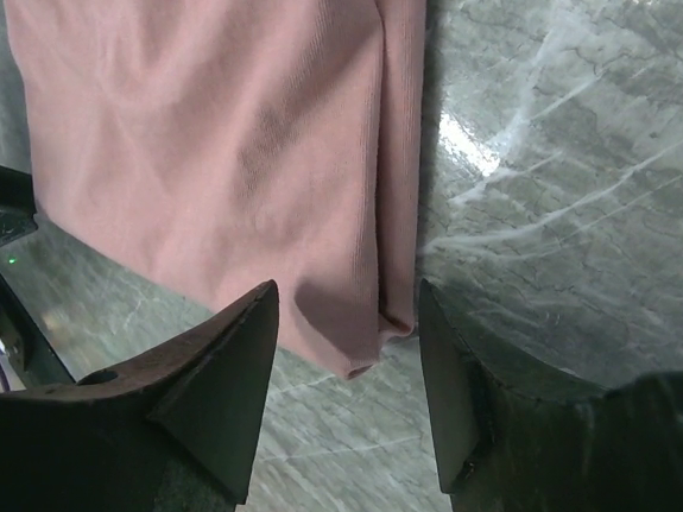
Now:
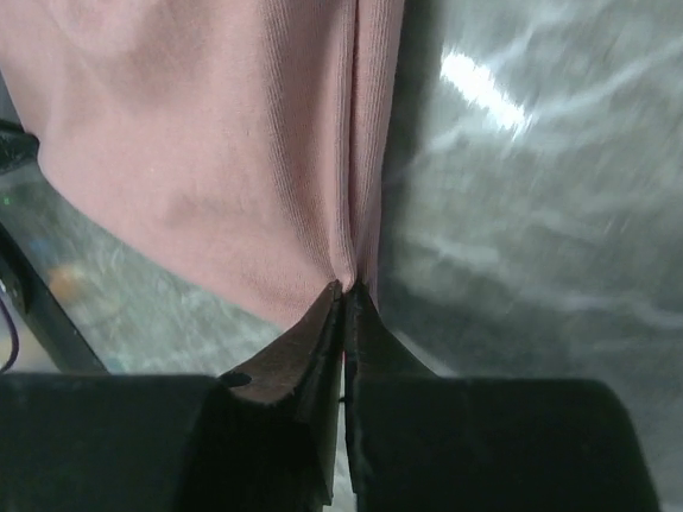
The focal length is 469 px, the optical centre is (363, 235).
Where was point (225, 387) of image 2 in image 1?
on the gripper
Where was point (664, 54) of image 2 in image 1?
[576, 208]
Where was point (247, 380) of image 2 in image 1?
on the gripper
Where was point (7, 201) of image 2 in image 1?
[14, 261]
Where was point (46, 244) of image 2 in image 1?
[55, 304]
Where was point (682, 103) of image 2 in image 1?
[590, 241]
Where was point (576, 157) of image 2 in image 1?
[523, 270]
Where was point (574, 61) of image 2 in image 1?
[518, 205]
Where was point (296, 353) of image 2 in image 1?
on the gripper
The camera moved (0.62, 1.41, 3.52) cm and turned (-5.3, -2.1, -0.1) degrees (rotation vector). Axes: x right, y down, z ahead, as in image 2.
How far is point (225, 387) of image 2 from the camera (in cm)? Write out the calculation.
Match in image 1: it moves with the camera, so can't triangulate
Depth by eye ~ 3.5 cm
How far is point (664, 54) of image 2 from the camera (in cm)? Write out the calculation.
Match in image 1: (576, 208)
Lens distortion: small
Without the rotation = (576, 208) rotated by (5.3, 2.1, 0.1) degrees = (599, 164)
Shift in y = 164 - 54 = 110 px
Pixels from centre = 164 - 235 = -71 px
Depth = (focal length * move down - pixels from centre * move ahead) / shift = (469 * 1.41 - (-71) * 3.52) / 110 = (661.29 - (-249.92)) / 110 = 911.21 / 110 = 8.3 cm
